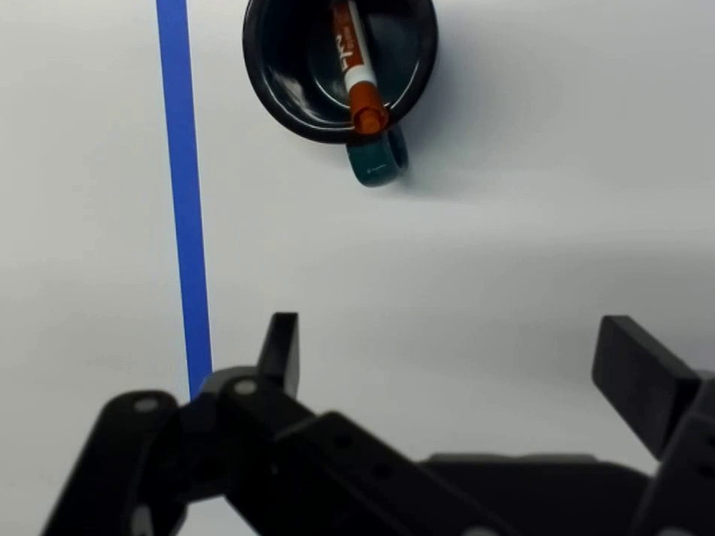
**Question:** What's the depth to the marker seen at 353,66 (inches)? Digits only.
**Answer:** 11.7

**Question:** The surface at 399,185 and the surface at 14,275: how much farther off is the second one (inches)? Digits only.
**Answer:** 3.8

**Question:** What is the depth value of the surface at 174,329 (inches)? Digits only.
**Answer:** 18.6

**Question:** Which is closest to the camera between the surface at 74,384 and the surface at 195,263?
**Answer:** surface at 195,263

